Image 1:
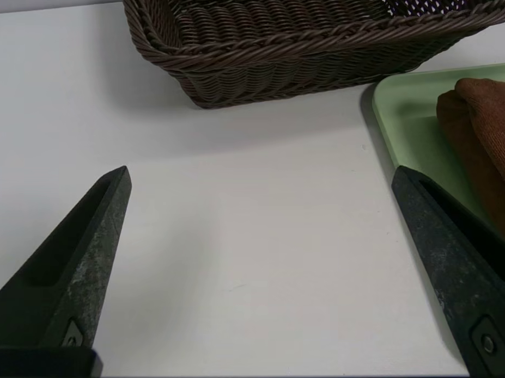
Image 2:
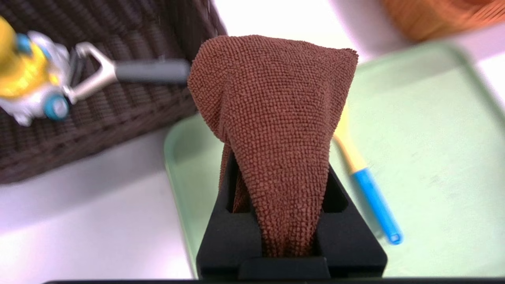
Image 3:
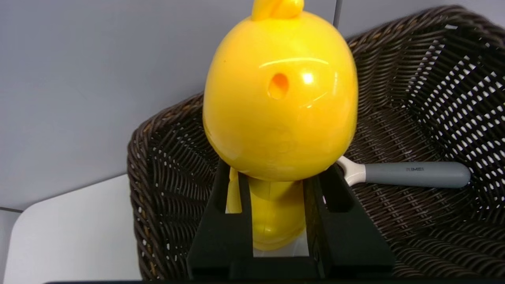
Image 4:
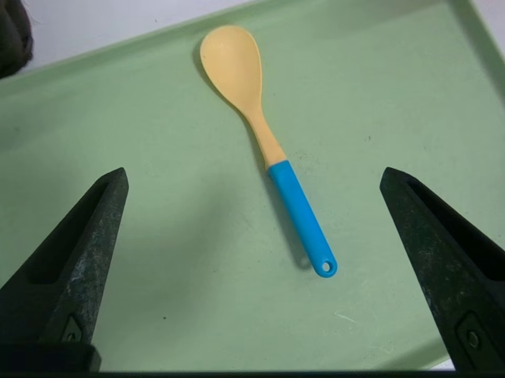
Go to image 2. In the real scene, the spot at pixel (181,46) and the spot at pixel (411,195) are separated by 321 millimetres, point to point.
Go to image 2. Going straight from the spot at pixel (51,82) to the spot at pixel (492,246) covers 488 millimetres.
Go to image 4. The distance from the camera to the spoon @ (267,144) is 231 millimetres.
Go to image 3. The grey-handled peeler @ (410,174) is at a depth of 229 millimetres.
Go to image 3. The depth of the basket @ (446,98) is 233 millimetres.
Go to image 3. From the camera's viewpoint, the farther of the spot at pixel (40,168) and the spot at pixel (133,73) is the spot at pixel (40,168).
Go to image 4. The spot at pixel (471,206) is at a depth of 255 millimetres.
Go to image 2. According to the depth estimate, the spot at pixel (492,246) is 264 millimetres from the camera.
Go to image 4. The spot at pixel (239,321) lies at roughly 216 millimetres from the camera.
